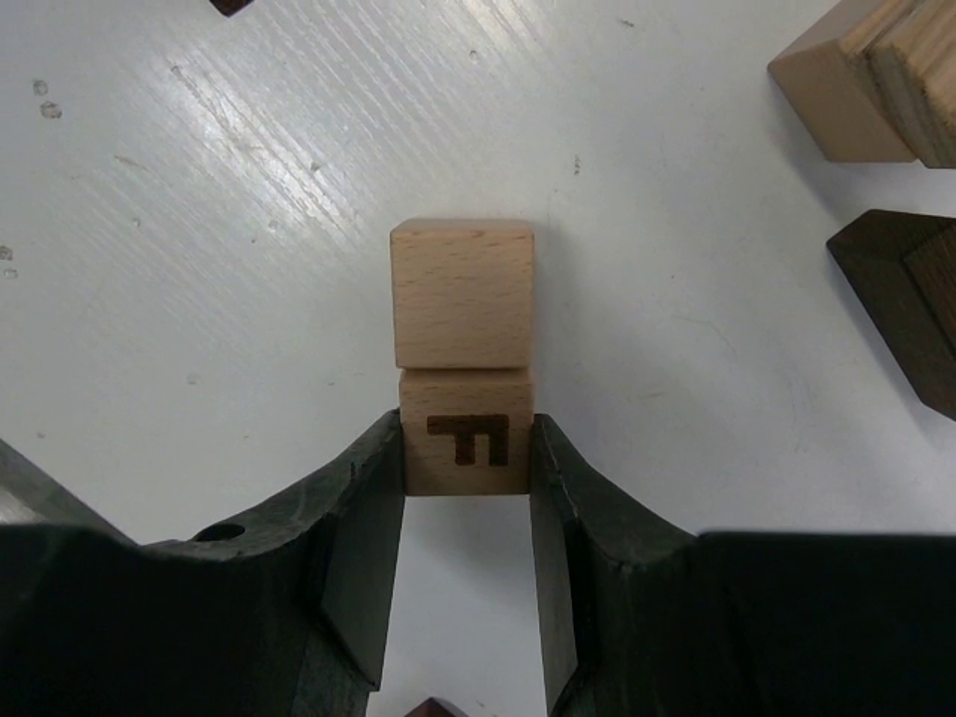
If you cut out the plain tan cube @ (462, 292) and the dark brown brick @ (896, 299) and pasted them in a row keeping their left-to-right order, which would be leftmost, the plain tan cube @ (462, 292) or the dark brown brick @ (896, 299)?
the plain tan cube
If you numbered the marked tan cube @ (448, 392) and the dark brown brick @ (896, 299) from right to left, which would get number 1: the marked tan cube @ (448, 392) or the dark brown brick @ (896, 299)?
the dark brown brick
